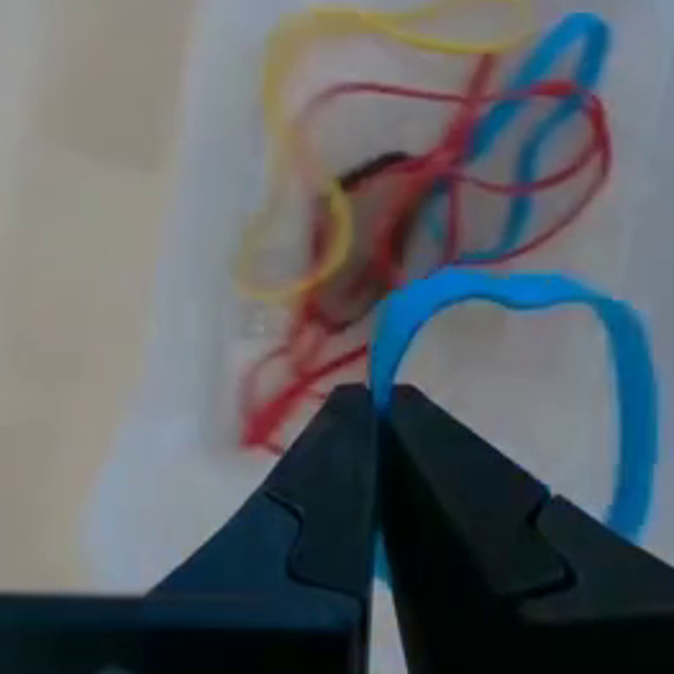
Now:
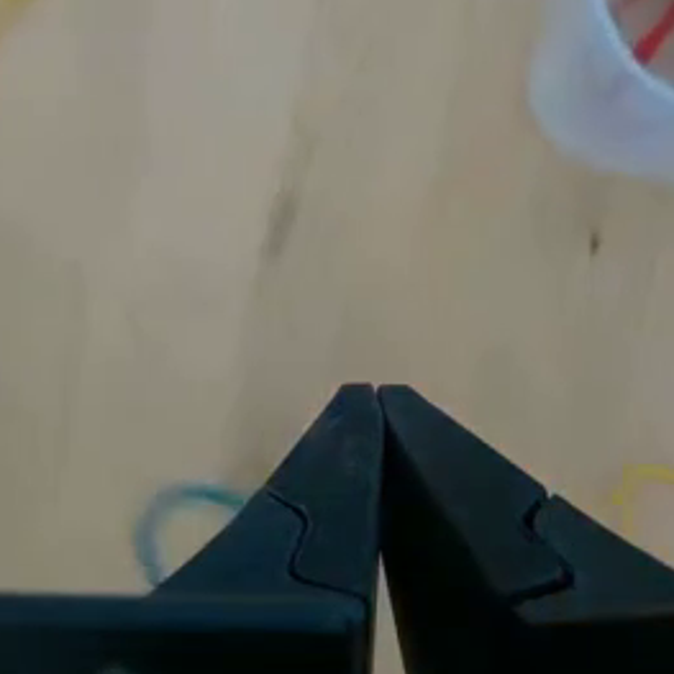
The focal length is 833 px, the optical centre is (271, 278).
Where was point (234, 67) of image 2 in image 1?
out of view
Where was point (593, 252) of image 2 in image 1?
hidden
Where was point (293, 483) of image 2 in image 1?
on the gripper
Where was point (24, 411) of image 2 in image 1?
out of view
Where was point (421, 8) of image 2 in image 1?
[92, 331]
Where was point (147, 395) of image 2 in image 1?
out of view
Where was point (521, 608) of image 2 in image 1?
on the gripper
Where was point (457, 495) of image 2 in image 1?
on the gripper
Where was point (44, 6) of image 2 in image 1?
out of view
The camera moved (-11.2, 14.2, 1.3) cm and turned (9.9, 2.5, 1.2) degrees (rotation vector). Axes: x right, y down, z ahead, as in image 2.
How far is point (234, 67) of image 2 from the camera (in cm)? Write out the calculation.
In image 1: out of view, so can't triangulate
Depth by eye ≈ 24.3 cm
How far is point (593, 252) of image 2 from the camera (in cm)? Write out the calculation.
In image 1: hidden, so can't triangulate
Depth by eye ≈ 23.4 cm
